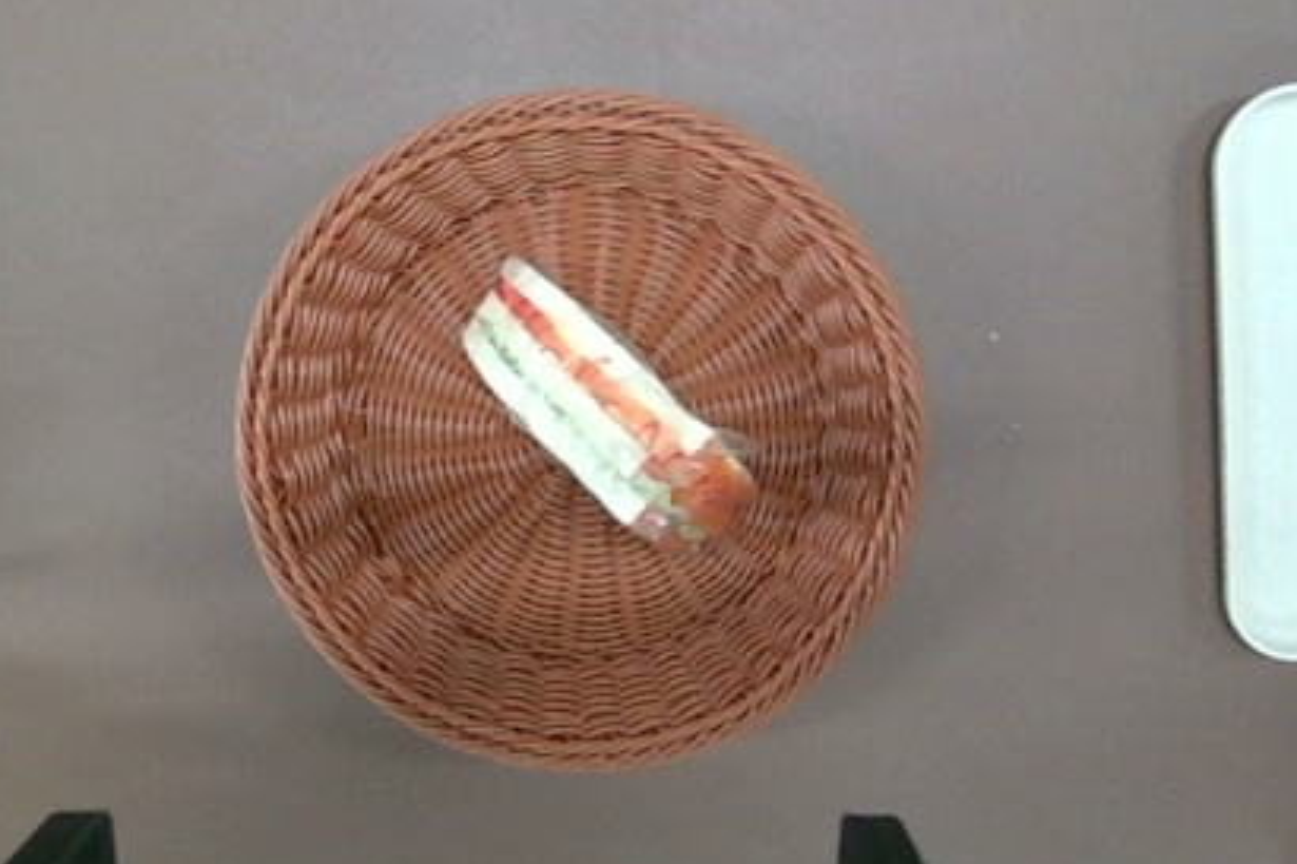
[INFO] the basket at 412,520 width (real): 28.8 cm.
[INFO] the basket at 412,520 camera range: 57.4 cm.
